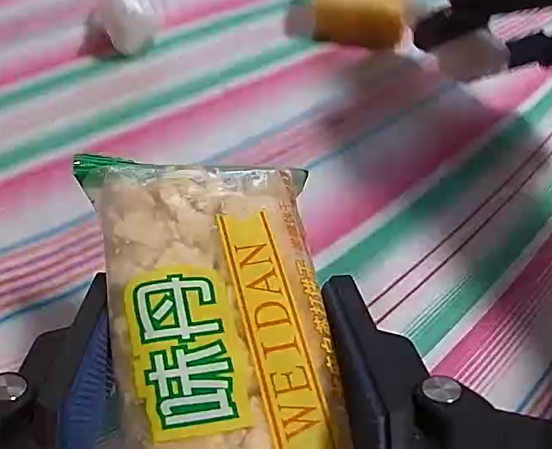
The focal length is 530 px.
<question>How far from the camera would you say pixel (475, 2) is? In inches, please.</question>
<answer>8.4 in, roughly.</answer>
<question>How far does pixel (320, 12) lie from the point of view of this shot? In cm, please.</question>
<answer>Roughly 31.6 cm from the viewpoint.</answer>
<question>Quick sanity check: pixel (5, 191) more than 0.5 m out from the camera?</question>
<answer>no</answer>
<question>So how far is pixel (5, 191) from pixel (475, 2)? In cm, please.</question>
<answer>Somewhere around 23.2 cm.</answer>
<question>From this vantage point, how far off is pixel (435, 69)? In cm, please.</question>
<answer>Looks like 33.0 cm.</answer>
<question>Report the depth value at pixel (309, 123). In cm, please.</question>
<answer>Roughly 27.9 cm from the viewpoint.</answer>
